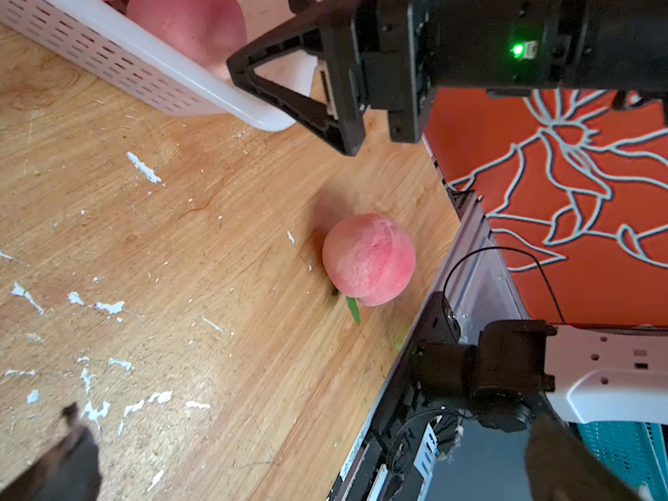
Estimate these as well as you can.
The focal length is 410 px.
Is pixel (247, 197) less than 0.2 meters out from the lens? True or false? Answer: False
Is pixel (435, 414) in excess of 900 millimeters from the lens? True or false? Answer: False
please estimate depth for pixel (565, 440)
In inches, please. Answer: 3.5 inches
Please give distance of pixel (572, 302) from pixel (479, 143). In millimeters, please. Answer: 306 millimeters
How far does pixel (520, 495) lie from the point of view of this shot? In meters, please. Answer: 0.690 meters
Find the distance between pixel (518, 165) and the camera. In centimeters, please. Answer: 63.0 centimeters
